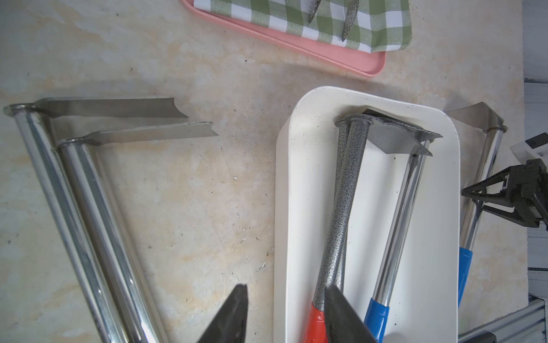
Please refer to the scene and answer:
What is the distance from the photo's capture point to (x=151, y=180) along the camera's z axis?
0.721 feet

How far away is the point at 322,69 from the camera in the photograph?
0.946 feet

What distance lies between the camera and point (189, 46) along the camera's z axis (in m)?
0.232

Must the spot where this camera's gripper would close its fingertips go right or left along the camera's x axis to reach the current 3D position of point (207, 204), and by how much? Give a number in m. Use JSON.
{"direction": "left", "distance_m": 0.087}

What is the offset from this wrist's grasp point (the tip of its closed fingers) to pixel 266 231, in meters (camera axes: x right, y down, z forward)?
(-0.016, 0.018, 0.165)

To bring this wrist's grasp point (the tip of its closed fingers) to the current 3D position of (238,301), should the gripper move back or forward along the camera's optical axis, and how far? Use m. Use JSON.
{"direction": "back", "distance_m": 0.017}

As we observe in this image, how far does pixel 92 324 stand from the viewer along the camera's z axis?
0.201m

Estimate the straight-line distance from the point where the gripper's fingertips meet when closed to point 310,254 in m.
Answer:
0.189

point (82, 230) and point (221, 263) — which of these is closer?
point (82, 230)

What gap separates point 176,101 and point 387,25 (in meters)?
0.332

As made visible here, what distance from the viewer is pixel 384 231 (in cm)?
31.8

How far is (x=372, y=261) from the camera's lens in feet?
1.007

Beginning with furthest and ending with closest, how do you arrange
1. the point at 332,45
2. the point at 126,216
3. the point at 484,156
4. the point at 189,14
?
the point at 484,156 > the point at 332,45 > the point at 189,14 > the point at 126,216

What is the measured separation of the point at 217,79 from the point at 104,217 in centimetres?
18.7

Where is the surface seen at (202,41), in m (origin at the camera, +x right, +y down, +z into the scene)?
(-0.094, -0.157, 0.237)

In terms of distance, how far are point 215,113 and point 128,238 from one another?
0.162 meters

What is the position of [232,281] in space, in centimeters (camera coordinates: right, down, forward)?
(-5.9, 12.5, 24.6)

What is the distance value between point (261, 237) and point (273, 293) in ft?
0.244

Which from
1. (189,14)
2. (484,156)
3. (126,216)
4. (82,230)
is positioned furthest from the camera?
(484,156)

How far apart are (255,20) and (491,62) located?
1.741 ft

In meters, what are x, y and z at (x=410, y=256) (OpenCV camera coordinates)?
(0.210, 0.117, 0.305)

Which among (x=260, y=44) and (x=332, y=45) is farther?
(x=332, y=45)

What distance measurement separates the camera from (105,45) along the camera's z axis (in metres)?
0.207

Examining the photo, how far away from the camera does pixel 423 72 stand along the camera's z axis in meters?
0.356

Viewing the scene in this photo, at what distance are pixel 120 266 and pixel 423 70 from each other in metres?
0.532

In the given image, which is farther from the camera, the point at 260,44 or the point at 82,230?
the point at 260,44

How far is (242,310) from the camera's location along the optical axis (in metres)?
0.082
